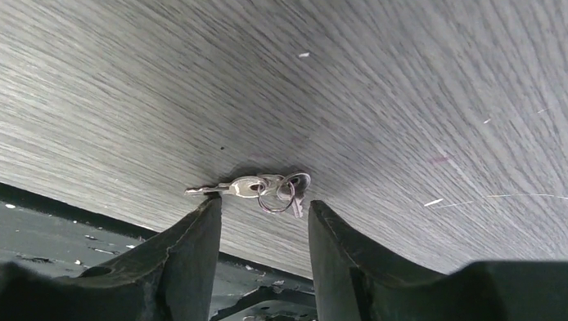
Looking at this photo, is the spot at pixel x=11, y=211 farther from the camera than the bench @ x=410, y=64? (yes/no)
Yes.

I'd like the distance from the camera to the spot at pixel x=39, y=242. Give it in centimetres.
It's roughly 15.3 cm from the lens.

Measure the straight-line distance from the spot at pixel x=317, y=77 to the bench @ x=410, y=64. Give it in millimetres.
Around 27 mm, point to point.

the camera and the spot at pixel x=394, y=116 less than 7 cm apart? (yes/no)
No.

